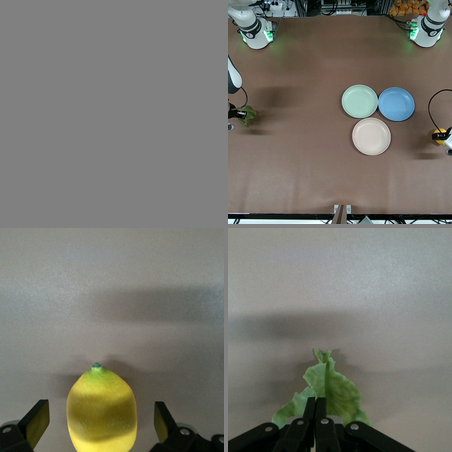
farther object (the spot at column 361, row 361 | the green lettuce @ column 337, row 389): the spot at column 361, row 361
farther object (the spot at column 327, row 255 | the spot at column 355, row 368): the spot at column 355, row 368
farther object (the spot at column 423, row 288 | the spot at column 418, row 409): the spot at column 418, row 409
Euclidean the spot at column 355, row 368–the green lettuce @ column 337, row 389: 4 cm
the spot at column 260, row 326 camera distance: 18 cm
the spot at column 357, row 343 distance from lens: 19 cm
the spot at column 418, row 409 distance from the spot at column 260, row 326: 20 cm
